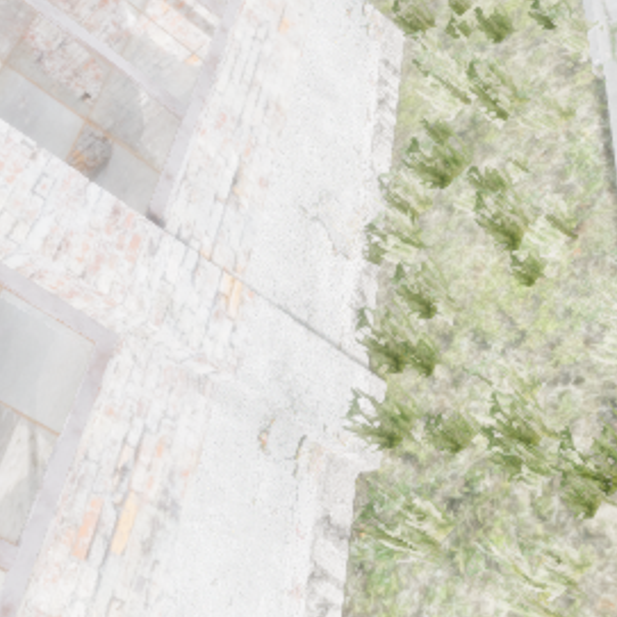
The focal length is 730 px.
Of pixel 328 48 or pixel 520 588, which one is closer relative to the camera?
pixel 520 588

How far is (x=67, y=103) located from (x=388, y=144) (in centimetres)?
459

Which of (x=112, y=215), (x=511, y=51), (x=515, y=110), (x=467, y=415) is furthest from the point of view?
(x=511, y=51)

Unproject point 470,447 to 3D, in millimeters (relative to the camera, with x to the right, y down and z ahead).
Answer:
(870, 742, 4759)

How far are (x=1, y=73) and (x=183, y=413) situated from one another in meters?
6.51

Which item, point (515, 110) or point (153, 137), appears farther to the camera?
point (153, 137)

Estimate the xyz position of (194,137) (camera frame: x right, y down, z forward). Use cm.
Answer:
(-83, -125, 517)

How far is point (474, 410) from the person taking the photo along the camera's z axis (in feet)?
15.9

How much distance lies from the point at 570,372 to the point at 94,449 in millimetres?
2619

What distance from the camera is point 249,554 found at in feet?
14.7

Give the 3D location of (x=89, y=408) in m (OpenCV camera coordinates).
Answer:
(-1.23, 0.55, 4.10)

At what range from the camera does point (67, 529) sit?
3.72 meters

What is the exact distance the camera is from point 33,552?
12.1ft

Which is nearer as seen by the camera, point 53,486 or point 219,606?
point 53,486

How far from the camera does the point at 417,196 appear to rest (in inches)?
237

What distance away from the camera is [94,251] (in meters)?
4.00

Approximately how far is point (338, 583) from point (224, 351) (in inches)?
60.5

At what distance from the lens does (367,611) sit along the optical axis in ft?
15.5

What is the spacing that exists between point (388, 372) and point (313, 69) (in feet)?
9.16

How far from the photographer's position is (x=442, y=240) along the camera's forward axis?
5788mm

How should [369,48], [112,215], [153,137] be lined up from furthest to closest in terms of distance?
[153,137]
[369,48]
[112,215]

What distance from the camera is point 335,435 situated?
16.3 ft

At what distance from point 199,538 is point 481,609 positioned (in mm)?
1436
